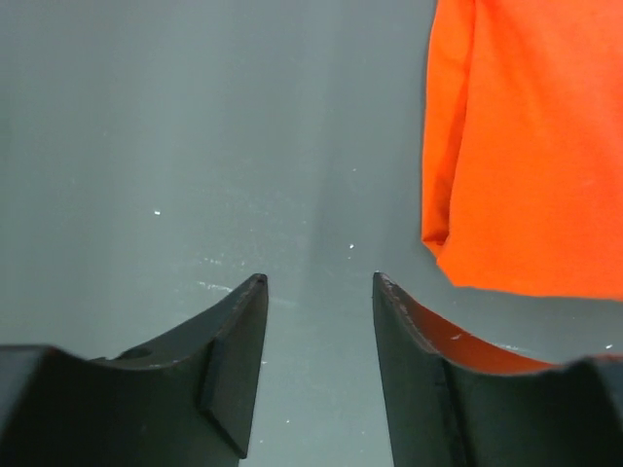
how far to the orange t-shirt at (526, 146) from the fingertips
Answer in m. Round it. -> 0.13 m, roughly.
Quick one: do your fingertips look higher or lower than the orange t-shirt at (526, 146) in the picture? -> In the picture, the fingertips appear lower than the orange t-shirt at (526, 146).
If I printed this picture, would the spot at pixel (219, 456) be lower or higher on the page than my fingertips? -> In the picture, the spot at pixel (219, 456) appears lower than the fingertips.
